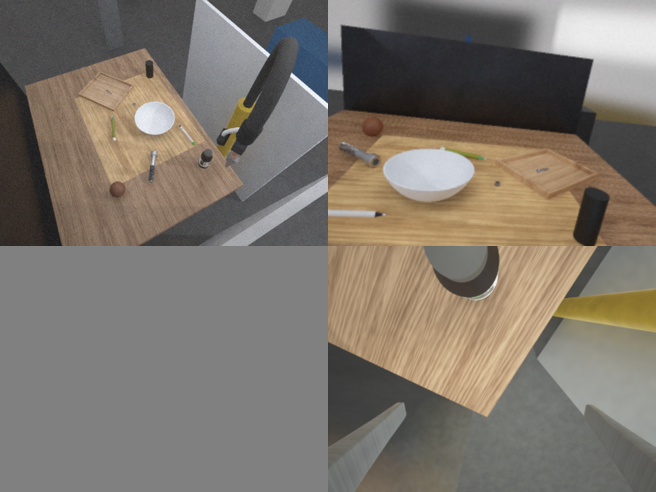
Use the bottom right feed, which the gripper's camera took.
Camera-wise, the point at x=461, y=348 or the bottle near x=466, y=269, which is closer?
the bottle near x=466, y=269
Camera-wise, the point at x=417, y=300 or the point at x=597, y=393, which is closer?
the point at x=417, y=300
Camera-wise, the point at x=549, y=467 or the point at x=453, y=408, which is closer?
the point at x=453, y=408
Camera-wise, the point at x=420, y=397 or the point at x=367, y=293, which is closer?
the point at x=367, y=293
